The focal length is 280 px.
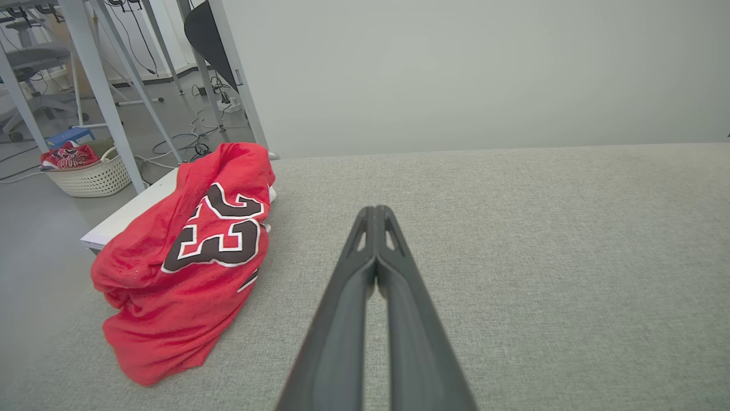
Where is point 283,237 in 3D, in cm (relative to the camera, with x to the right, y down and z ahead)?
(-9.1, 4.7, 31.3)

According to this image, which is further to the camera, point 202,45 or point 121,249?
point 202,45

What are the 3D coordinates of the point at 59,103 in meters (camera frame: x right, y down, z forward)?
(-2.181, -0.661, 1.867)

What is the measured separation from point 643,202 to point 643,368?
20.4cm

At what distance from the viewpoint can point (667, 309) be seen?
209 millimetres

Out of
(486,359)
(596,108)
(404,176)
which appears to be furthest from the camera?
(596,108)

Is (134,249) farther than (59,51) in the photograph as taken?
No

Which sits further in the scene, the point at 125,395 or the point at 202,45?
the point at 202,45

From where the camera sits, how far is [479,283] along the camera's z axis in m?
0.244

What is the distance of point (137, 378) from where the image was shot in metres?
0.201

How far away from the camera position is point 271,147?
747 millimetres

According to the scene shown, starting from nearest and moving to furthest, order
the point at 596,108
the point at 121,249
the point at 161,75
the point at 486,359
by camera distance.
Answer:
the point at 486,359, the point at 121,249, the point at 596,108, the point at 161,75

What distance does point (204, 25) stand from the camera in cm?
93.3

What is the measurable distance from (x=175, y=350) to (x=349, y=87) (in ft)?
1.855

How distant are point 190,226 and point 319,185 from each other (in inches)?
7.33

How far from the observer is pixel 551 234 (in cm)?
27.7

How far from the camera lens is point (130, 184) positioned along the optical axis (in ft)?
3.805

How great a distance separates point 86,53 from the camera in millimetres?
739

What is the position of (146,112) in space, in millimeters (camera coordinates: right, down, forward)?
(-1603, -619, 2002)

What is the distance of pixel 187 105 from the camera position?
1.946 m

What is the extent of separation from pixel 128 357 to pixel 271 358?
0.110 metres

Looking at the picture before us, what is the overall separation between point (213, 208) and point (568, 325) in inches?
12.02

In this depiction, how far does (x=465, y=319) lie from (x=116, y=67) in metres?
3.210
